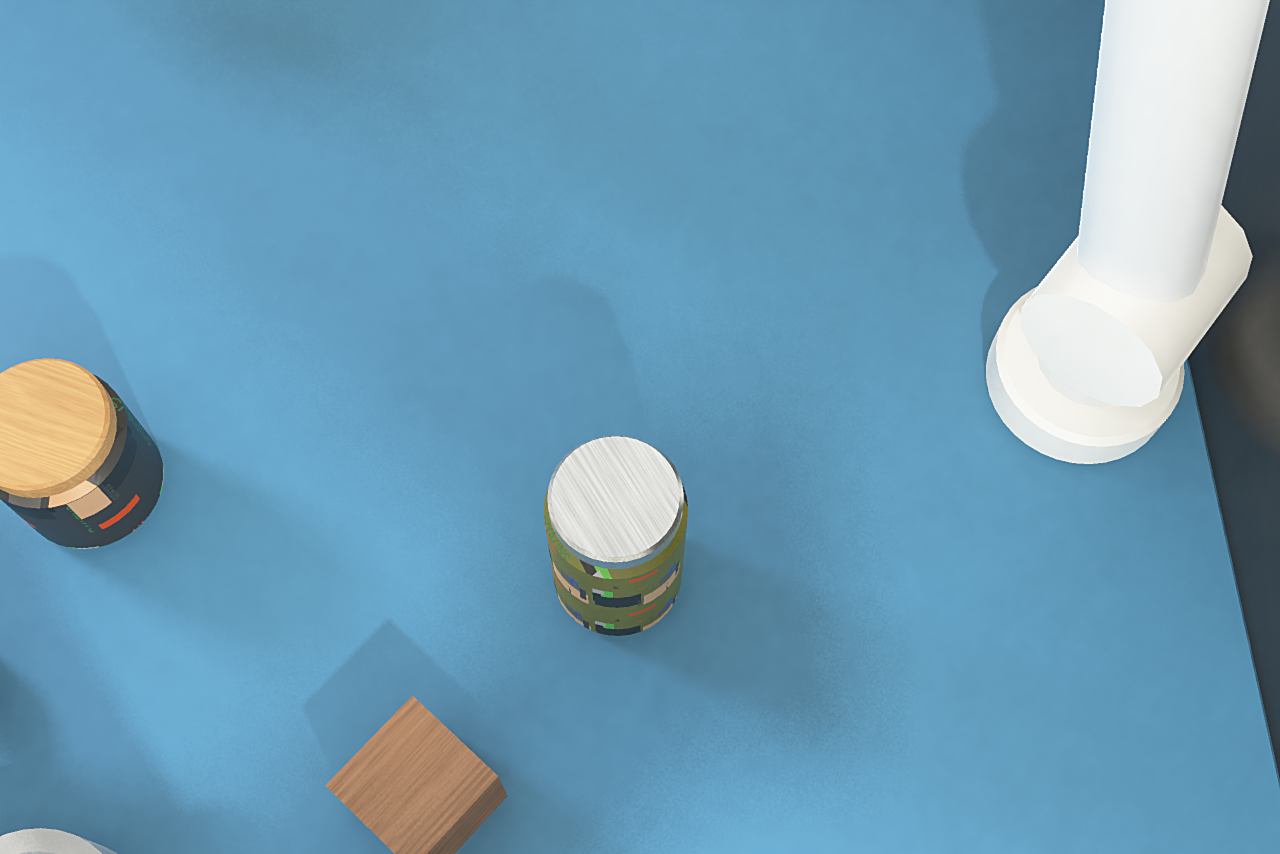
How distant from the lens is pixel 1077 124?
37.99 inches

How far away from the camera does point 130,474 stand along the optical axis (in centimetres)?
81.1

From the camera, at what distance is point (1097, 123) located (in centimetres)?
67.2

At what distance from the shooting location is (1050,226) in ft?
3.069

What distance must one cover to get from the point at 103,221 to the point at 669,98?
366mm

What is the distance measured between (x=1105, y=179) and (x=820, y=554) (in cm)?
27.2

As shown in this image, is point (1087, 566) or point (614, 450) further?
point (1087, 566)

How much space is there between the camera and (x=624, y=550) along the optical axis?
2.338ft

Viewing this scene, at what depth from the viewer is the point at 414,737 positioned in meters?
0.750

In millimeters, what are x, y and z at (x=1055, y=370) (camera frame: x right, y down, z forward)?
(225, -31, 811)

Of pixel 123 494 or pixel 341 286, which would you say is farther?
pixel 341 286

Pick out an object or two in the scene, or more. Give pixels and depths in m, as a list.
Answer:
- jar (616, 533): 0.716 m

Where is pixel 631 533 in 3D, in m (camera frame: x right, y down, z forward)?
(-0.004, 0.051, 0.716)

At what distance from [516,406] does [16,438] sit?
27.4cm

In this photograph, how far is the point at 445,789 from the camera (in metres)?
0.740

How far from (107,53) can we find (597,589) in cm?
51.8

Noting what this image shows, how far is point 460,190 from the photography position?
94.3 centimetres

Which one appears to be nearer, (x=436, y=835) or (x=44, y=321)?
(x=436, y=835)
